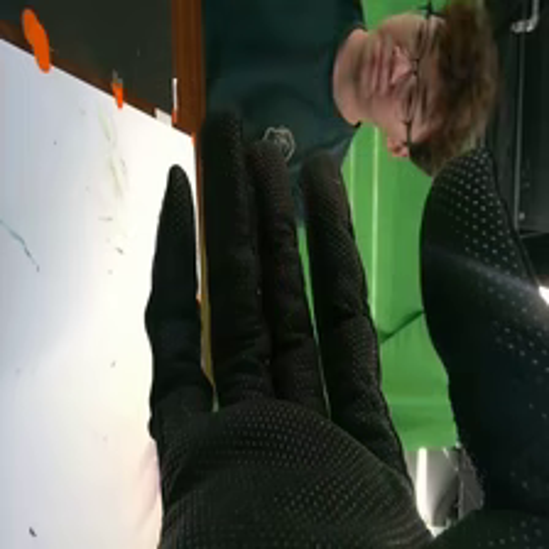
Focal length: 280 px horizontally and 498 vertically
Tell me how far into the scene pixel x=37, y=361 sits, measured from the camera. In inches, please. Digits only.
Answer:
7.5
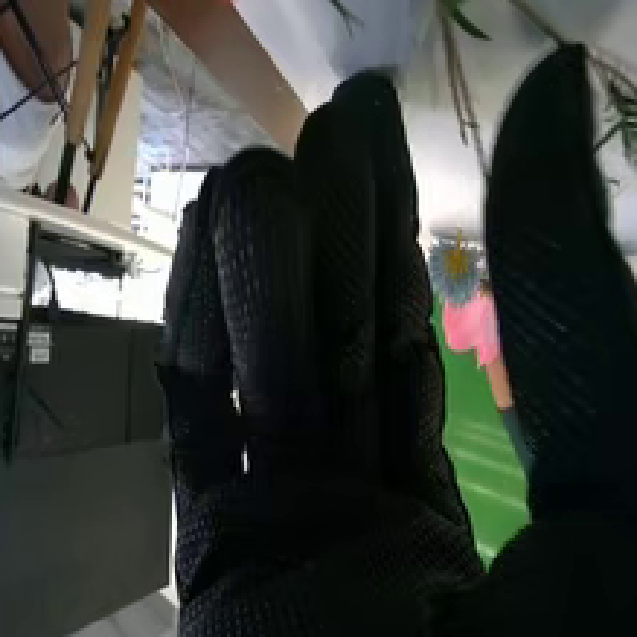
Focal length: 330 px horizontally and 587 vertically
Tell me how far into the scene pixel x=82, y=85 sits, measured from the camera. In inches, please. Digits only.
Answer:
25.3
